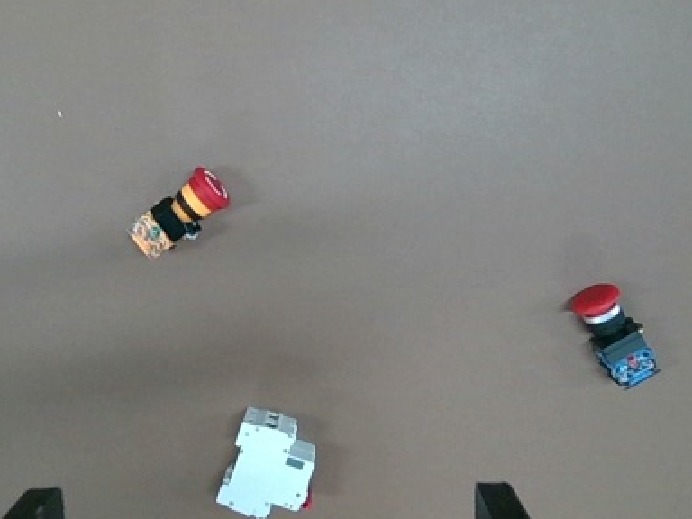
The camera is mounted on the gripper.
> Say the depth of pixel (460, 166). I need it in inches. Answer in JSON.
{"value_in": 21.8}
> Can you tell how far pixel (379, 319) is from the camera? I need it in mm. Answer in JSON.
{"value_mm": 573}
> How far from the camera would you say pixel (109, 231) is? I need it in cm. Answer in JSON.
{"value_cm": 56.1}
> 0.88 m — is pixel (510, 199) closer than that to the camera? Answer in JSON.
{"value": true}
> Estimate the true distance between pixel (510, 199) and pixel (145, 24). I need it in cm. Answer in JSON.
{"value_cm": 31.9}
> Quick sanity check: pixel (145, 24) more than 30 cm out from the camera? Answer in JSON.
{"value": true}
